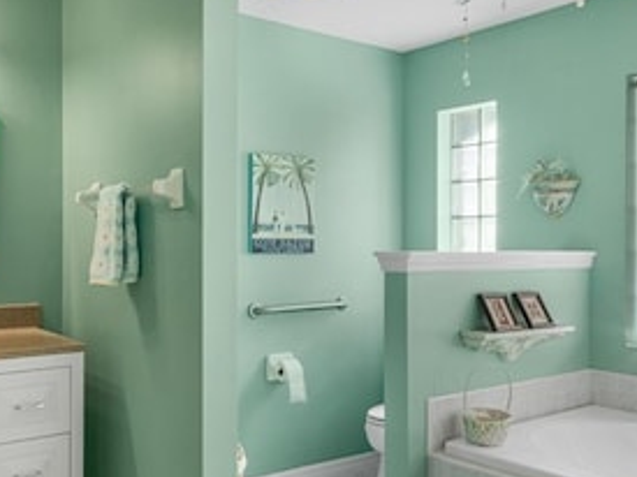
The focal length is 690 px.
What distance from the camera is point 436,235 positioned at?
14.1 ft

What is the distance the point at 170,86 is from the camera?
2.31 meters

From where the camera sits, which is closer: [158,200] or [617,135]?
[158,200]

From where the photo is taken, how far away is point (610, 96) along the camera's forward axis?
3.49m

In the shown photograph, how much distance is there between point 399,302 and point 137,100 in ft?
4.17

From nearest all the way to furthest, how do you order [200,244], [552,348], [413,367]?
1. [200,244]
2. [413,367]
3. [552,348]

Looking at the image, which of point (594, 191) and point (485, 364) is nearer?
point (485, 364)

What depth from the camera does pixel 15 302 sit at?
2.89 metres

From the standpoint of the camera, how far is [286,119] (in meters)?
3.86

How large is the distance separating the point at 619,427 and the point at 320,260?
172 cm

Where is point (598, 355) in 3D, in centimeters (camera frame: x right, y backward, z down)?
(136, -350, 58)

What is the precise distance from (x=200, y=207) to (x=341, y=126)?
211cm

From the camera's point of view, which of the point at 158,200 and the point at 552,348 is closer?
the point at 158,200

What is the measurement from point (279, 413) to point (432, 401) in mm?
1210

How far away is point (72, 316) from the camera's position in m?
2.94

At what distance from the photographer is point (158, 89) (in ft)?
7.78

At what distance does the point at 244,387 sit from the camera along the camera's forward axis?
11.8 feet

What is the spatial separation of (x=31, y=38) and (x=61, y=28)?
0.14 metres

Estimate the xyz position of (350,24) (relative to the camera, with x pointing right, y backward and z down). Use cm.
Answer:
(17, -391, -119)

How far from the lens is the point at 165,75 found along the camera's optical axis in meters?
2.33

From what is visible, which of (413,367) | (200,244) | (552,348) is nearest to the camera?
(200,244)

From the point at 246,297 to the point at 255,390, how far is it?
19.7 inches

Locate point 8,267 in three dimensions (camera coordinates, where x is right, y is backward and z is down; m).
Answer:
(-1.34, -2.88, 0.13)
